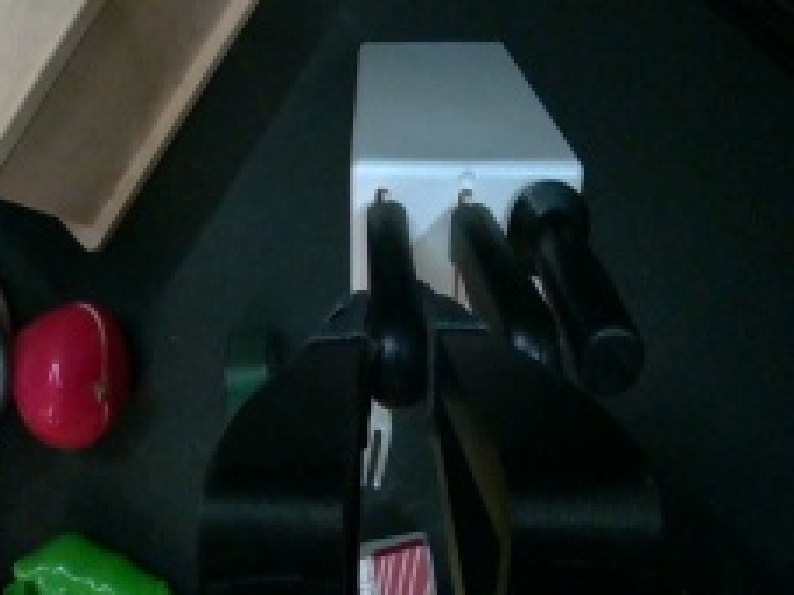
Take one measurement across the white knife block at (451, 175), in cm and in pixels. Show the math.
Actual size ≈ 7.6 cm
Edges: (351, 175), (582, 175)
Apparent size = 582 − 351 = 231 px
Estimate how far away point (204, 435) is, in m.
0.32
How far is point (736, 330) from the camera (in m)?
0.30
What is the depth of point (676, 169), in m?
0.31
